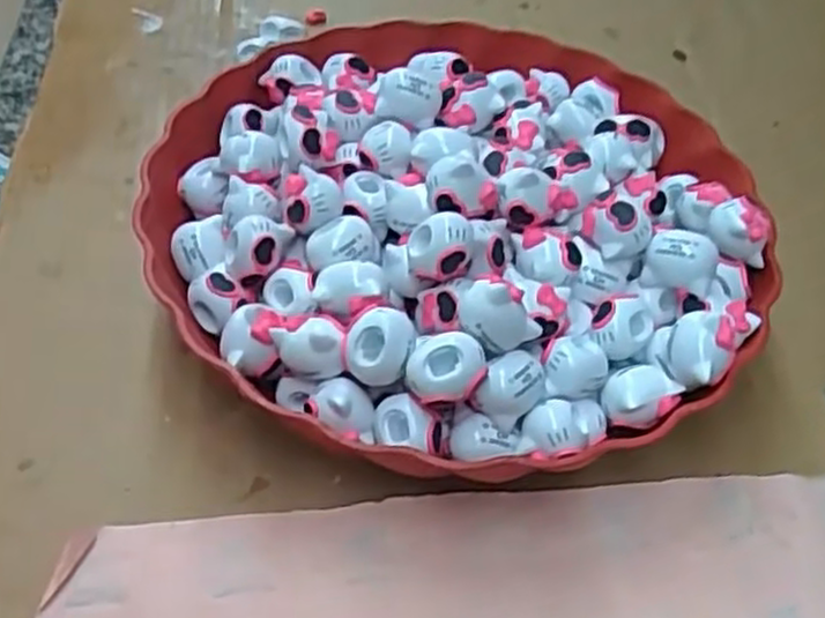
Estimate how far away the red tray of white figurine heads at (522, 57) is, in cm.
35.8
